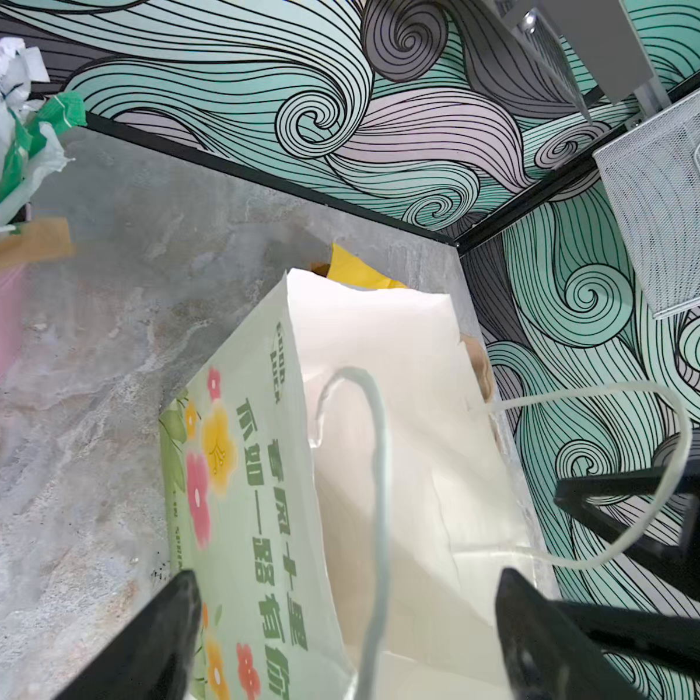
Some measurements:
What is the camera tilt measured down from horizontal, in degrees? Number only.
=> 45
